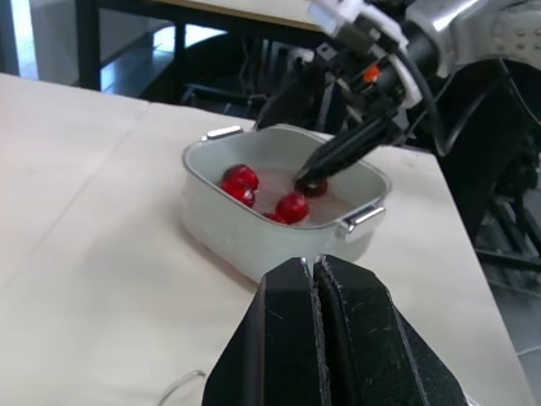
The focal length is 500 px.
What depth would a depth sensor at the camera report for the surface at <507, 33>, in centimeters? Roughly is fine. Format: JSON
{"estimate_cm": 34}
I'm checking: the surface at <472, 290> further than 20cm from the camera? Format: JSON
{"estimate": true}
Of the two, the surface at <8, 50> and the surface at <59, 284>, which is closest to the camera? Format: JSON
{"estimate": "surface at <59, 284>"}
